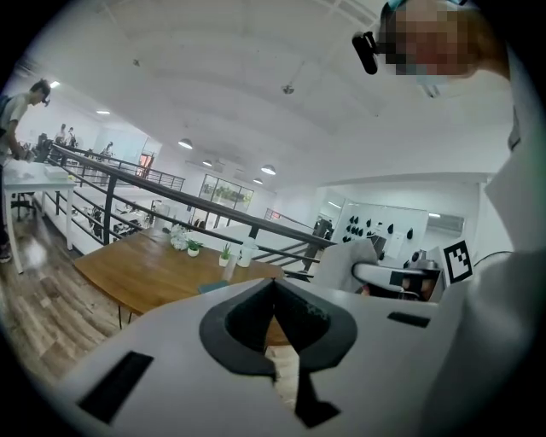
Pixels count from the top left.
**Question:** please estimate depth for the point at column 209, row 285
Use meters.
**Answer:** 0.476m

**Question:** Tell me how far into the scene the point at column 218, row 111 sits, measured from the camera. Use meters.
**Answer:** 3.047m

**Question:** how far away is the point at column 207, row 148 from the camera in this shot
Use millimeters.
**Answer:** 4563mm

